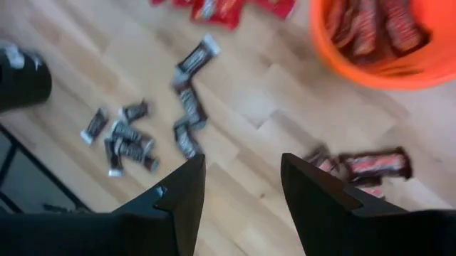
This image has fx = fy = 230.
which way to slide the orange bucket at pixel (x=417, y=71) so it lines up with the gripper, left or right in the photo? left
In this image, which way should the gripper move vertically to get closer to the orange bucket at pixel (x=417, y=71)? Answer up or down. up
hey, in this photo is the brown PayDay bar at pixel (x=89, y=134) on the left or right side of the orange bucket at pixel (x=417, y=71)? left
